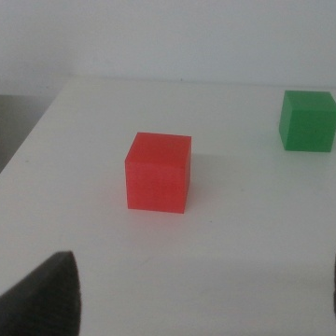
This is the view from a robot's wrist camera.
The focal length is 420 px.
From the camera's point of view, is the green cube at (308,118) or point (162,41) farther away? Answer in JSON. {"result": "point (162,41)"}
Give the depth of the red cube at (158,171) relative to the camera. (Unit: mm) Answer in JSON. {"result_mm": 358}
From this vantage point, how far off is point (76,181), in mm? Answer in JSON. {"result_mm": 422}
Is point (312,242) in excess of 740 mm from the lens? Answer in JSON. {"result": false}
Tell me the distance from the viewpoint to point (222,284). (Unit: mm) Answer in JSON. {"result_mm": 309}
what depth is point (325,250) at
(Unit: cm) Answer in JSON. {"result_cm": 33.8}
